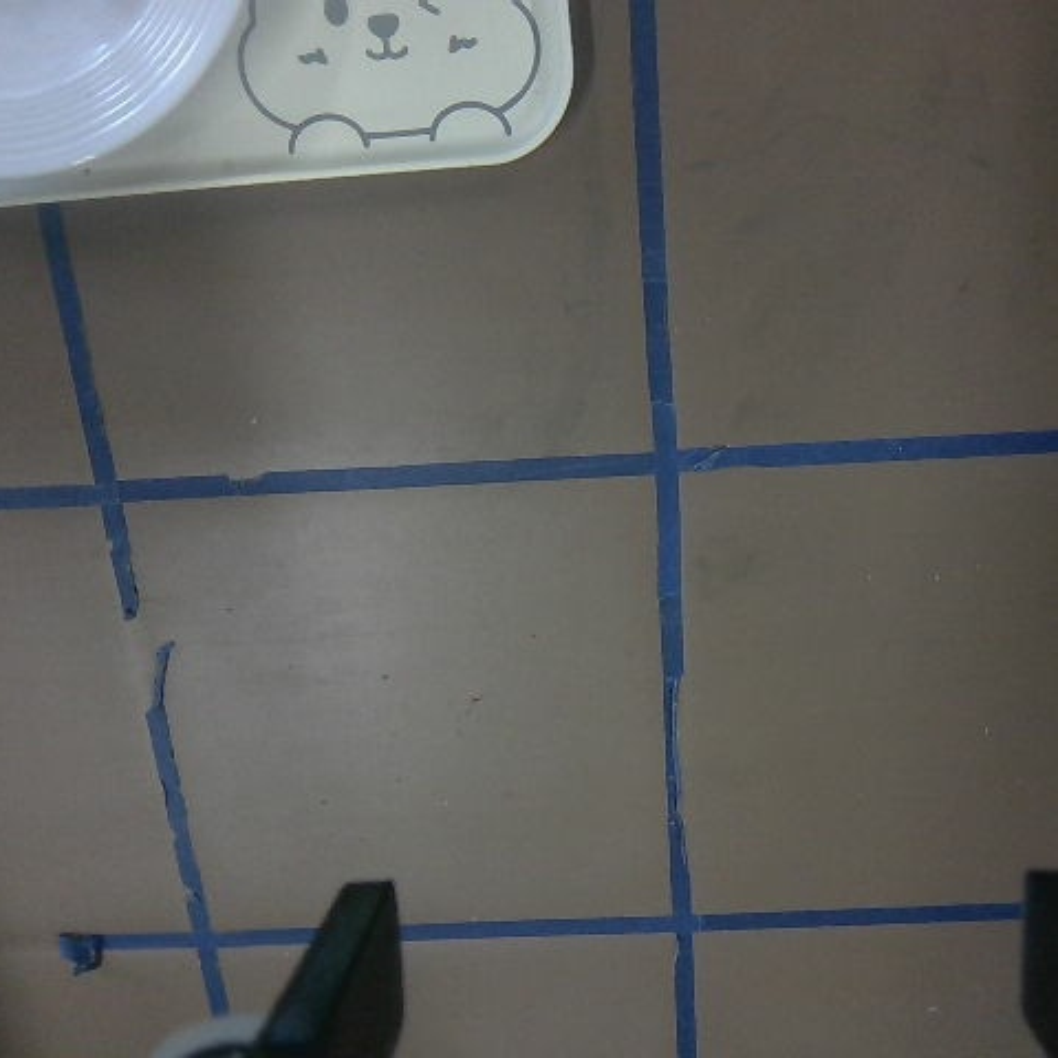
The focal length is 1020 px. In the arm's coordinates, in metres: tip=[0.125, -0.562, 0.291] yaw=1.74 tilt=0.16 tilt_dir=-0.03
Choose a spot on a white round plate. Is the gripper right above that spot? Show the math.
White round plate: pixel (34, 87)
Where the gripper would land: (679, 493)
Gap right in the image ≈ -0.252 m
Gap up in the image ≈ 0.170 m
Image right, in the arm's axes = (cos(yaw), sin(yaw)) = (cos(1.74), sin(1.74)) = (-0.168, 0.986)
Image up, in the arm's axes = (-sin(yaw), cos(yaw)) = (-0.986, -0.168)
Move = gap right * image right + gap up * image up = -0.252 * (-0.168, 0.986) + 0.170 * (-0.986, -0.168) = (-0.125, -0.277) m
New position = tip + move = (0.125, -0.562) + (-0.125, -0.277) = (0.000, -0.839) m
Distance to move = sqrt((-0.125)^2 + (-0.277)^2) = 0.304 m
Lined up (within 0.02 m)? 0.304 >= 0.02, so no
